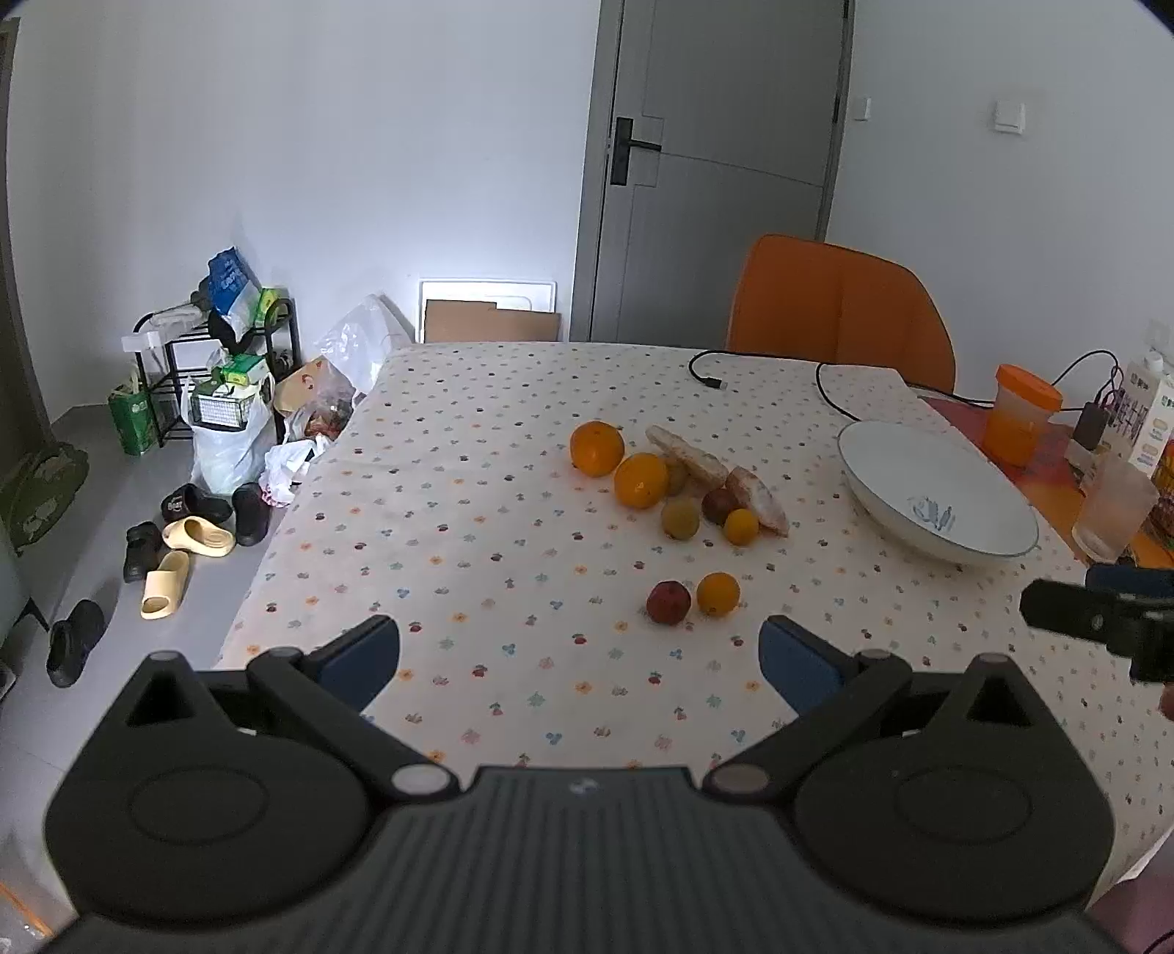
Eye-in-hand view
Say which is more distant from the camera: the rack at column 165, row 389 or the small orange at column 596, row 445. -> The rack is more distant.
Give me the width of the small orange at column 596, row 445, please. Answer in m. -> Roughly 0.041 m.
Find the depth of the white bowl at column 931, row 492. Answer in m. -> Around 0.447 m.
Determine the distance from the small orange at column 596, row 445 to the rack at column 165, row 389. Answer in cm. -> Approximately 211.3 cm.
